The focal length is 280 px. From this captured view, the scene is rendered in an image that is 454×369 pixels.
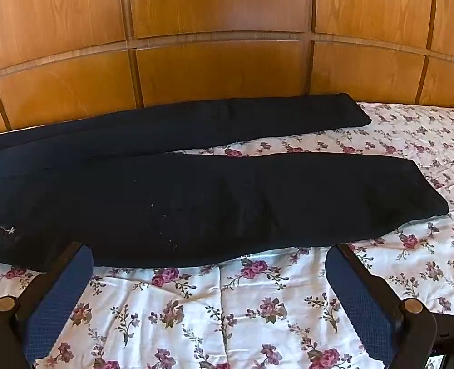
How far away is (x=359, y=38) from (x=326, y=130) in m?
0.27

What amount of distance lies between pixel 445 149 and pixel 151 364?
631 millimetres

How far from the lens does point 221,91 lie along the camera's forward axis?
58.9cm

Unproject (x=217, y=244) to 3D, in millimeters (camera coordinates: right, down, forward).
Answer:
(-10, 64, 291)

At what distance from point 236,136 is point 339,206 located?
8.26 inches

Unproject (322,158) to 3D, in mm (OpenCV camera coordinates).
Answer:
(144, -36, 400)

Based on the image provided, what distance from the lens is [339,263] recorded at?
101 millimetres

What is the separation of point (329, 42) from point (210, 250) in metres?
0.52

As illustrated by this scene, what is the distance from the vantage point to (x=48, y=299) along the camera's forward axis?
0.229 ft

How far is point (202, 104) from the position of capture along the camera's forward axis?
1.704ft

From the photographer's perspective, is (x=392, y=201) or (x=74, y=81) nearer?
(x=392, y=201)

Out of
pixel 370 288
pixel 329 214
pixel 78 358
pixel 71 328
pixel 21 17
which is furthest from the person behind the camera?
pixel 21 17

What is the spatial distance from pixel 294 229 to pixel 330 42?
0.46m

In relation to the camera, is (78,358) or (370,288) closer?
(370,288)

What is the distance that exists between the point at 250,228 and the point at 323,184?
0.13 meters

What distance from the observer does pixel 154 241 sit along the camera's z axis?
298 millimetres

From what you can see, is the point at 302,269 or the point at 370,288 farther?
the point at 302,269

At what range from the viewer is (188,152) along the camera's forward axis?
43.3 centimetres

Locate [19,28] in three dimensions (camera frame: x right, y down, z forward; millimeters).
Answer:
(-458, -338, 415)

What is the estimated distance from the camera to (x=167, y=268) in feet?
0.90

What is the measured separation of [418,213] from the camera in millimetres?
313

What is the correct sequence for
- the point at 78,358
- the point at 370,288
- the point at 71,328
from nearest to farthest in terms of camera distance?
the point at 370,288, the point at 78,358, the point at 71,328

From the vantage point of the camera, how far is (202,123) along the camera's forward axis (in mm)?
459
